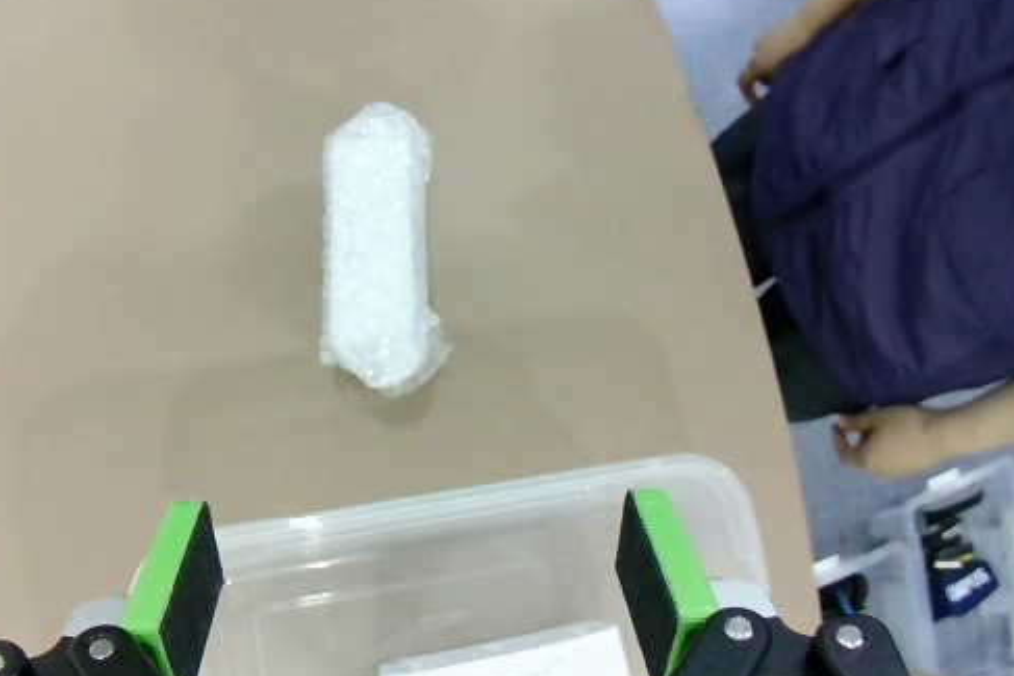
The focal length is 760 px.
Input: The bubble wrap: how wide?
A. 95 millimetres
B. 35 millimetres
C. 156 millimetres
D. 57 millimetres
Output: D
